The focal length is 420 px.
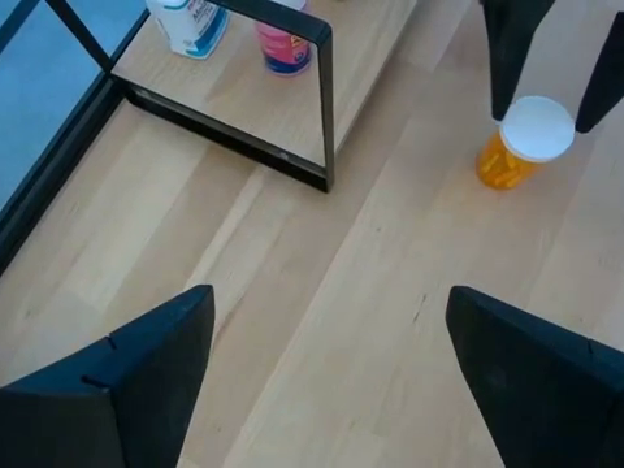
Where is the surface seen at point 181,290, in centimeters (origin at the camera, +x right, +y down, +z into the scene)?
(-10.4, 4.5, 33.0)

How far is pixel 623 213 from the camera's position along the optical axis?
1.083ft

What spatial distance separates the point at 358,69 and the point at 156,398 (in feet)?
0.983

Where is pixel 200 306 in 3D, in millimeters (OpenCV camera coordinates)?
(-26, 17, 97)

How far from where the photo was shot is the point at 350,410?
0.986 feet

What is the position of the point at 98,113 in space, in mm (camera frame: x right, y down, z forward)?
(-190, -107, 363)

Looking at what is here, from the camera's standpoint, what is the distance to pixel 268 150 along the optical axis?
0.324m

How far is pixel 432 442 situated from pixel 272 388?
117 mm

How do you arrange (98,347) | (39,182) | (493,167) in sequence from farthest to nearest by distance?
(39,182), (493,167), (98,347)

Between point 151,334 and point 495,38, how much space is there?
0.890ft

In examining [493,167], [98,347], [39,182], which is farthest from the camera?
[39,182]

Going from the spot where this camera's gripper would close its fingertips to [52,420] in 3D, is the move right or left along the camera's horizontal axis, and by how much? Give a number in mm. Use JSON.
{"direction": "left", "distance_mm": 35}

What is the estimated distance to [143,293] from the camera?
331mm

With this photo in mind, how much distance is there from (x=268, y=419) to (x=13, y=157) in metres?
1.294

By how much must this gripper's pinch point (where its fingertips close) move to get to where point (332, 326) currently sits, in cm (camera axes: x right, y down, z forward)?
(1.0, 5.0, 20.7)

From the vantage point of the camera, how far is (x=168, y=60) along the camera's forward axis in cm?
33.4

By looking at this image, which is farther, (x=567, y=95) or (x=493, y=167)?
(x=567, y=95)

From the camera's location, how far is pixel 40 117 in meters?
1.230

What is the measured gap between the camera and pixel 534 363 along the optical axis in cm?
7.5

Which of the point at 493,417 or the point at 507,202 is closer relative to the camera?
the point at 493,417

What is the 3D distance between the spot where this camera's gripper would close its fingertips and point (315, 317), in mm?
214

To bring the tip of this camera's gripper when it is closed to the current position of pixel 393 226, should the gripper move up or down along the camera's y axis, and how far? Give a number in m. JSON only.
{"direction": "up", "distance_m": 0.026}

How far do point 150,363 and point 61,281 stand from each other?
12.64 inches

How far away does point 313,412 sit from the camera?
301 millimetres

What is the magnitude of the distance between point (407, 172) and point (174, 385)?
0.972ft

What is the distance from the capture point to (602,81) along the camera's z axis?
27.2cm
